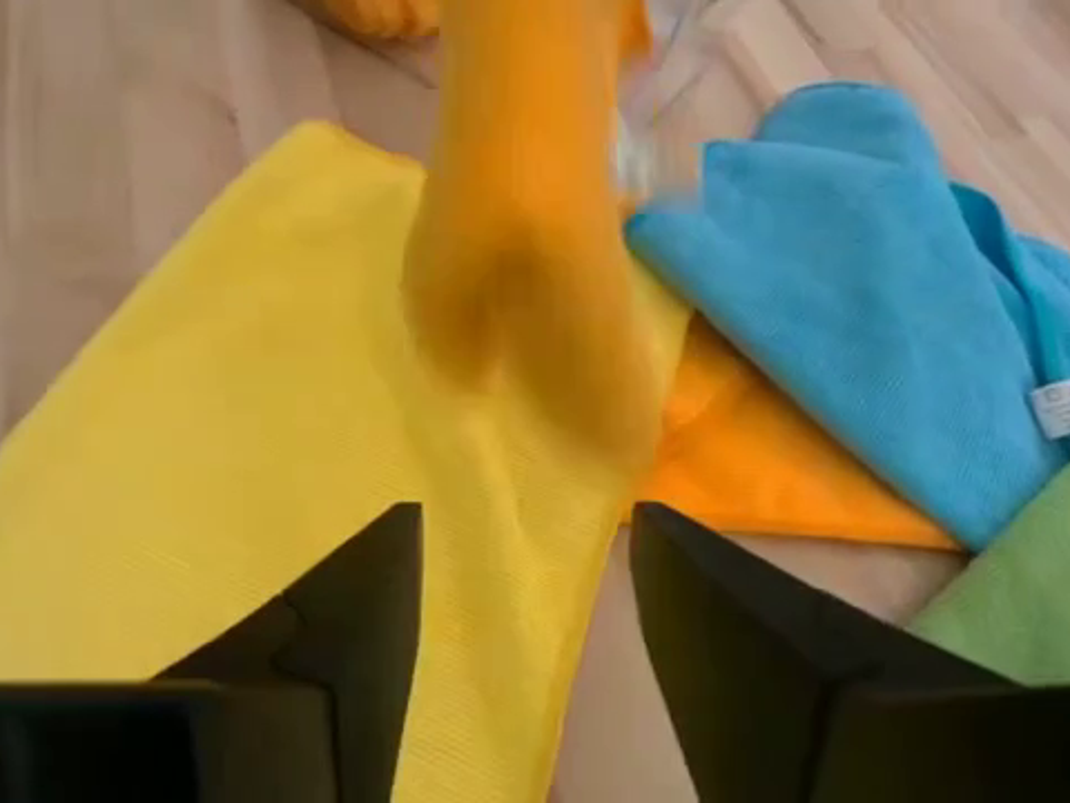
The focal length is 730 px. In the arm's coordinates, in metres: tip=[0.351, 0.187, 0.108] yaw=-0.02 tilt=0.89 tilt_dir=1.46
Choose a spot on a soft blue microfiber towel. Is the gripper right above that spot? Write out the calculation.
Soft blue microfiber towel: pixel (854, 264)
Going straight down, the gripper lands at: (469, 672)
Offset right in the image ≈ 0.143 m
Offset up in the image ≈ 0.146 m
Image right, in the arm's axes = (cos(yaw), sin(yaw)) = (cos(-0.02), sin(-0.02)) = (1.000, -0.020)
Image up, in the arm's axes = (-sin(yaw), cos(yaw)) = (0.020, 1.000)
Move = offset right * image right + offset up * image up = 0.143 * (1.000, -0.020) + 0.146 * (0.020, 1.000) = (0.146, 0.143) m
Target = tip + move = (0.351, 0.187) + (0.146, 0.143) = (0.497, 0.330) m
Length of the move = sqrt(0.146^2 + 0.143^2) = 0.204 m
Lined up (within 0.02 m)? 0.204 >= 0.02, so no
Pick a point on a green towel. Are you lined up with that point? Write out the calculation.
Green towel: pixel (1062, 612)
Going straight down, the gripper lands at: (469, 672)
Offset right in the image ≈ 0.198 m
Offset up in the image ≈ 0.022 m
Image right, in the arm's axes = (cos(yaw), sin(yaw)) = (cos(-0.02), sin(-0.02)) = (1.000, -0.020)
Image up, in the arm's axes = (-sin(yaw), cos(yaw)) = (0.020, 1.000)
Move = offset right * image right + offset up * image up = 0.198 * (1.000, -0.020) + 0.022 * (0.020, 1.000) = (0.198, 0.018) m
Target = tip + move = (0.351, 0.187) + (0.198, 0.018) = (0.549, 0.205) m
Length of the move = sqrt(0.198^2 + 0.018^2) = 0.199 m
Lined up (within 0.02 m)? 0.199 >= 0.02, so no
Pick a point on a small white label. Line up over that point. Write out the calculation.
Small white label: pixel (1057, 400)
Going straight down, the gripper lands at: (469, 672)
Offset right in the image ≈ 0.234 m
Offset up in the image ≈ 0.107 m
Image right, in the arm's axes = (cos(yaw), sin(yaw)) = (cos(-0.02), sin(-0.02)) = (1.000, -0.020)
Image up, in the arm's axes = (-sin(yaw), cos(yaw)) = (0.020, 1.000)
Move = offset right * image right + offset up * image up = 0.234 * (1.000, -0.020) + 0.107 * (0.020, 1.000) = (0.236, 0.102) m
Target = tip + move = (0.351, 0.187) + (0.236, 0.102) = (0.587, 0.289) m
Length of the move = sqrt(0.236^2 + 0.102^2) = 0.257 m
Lined up before moving (within 0.02 m)? 0.257 >= 0.02, so no
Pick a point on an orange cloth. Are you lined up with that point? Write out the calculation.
Orange cloth: pixel (754, 471)
Going straight down, the gripper lands at: (469, 672)
Offset right in the image ≈ 0.103 m
Offset up in the image ≈ 0.072 m
Image right, in the arm's axes = (cos(yaw), sin(yaw)) = (cos(-0.02), sin(-0.02)) = (1.000, -0.020)
Image up, in the arm's axes = (-sin(yaw), cos(yaw)) = (0.020, 1.000)
Move = offset right * image right + offset up * image up = 0.103 * (1.000, -0.020) + 0.072 * (0.020, 1.000) = (0.104, 0.070) m
Target = tip + move = (0.351, 0.187) + (0.104, 0.070) = (0.455, 0.257) m
Length of the move = sqrt(0.104^2 + 0.070^2) = 0.125 m
Lined up (within 0.02 m)? 0.125 >= 0.02, so no
